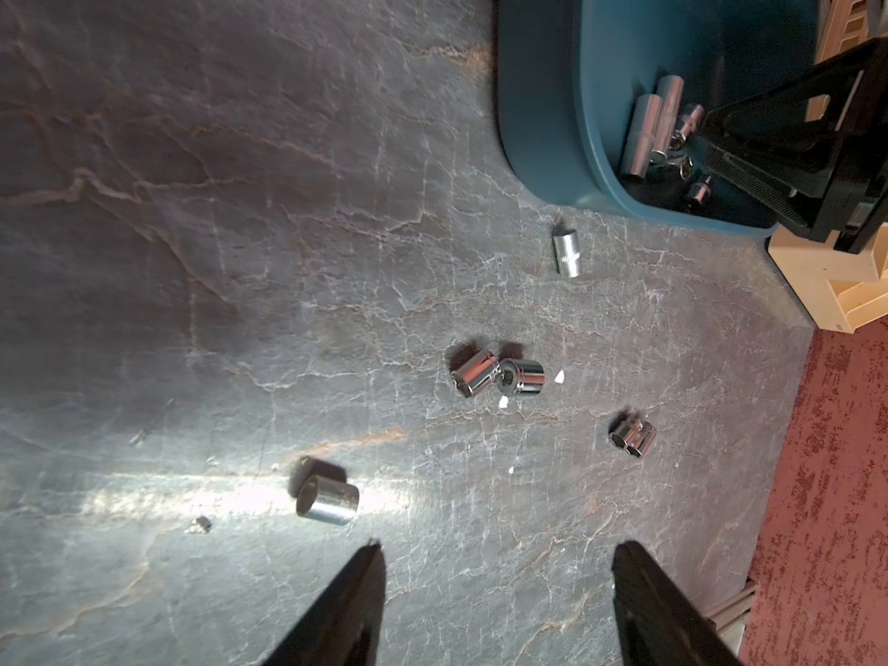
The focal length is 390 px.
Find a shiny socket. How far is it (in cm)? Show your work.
Position in the image: (478, 372)
Edge pixels: (456, 389), (497, 357)
Size in the image = √((497 - 456)² + (389 - 357)²) = 52 px
True size ≈ 2.5 cm
Depth = focal length · true size / size in the image = 390 · 2.5 / 52 = 18.8 cm
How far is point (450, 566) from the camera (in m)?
0.22
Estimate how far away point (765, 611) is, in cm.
67.3
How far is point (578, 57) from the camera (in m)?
0.13
